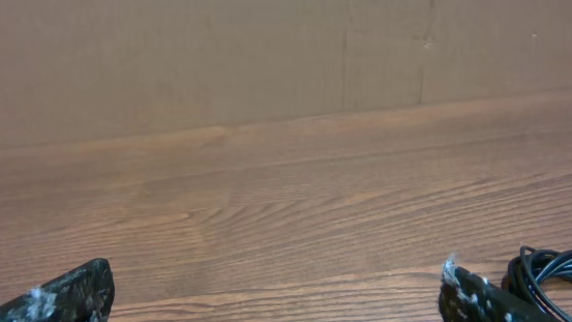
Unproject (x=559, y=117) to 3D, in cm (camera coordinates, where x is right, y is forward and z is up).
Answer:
(44.5, 54.8, 7.1)

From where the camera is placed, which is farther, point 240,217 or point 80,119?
point 80,119

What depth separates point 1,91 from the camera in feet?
1.82

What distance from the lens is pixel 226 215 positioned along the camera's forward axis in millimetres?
390

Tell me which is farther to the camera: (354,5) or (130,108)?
(130,108)

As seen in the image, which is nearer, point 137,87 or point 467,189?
point 467,189

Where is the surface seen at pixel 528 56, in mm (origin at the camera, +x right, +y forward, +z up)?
(445, 619, 192)

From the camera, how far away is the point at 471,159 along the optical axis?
1.492 ft

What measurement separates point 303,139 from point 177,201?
0.23 meters

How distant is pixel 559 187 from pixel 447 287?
0.40 meters

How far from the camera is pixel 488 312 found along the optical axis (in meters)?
0.07

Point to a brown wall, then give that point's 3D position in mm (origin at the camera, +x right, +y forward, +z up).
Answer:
[259,46], at (-45, 561, 192)

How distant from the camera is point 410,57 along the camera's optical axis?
59.7 centimetres

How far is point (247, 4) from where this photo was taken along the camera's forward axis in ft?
1.74

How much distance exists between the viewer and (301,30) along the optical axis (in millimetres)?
557

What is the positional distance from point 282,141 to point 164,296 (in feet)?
1.01

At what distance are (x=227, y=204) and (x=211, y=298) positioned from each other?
135 mm

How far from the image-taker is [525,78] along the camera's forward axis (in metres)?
0.64

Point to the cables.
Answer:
(562, 274)
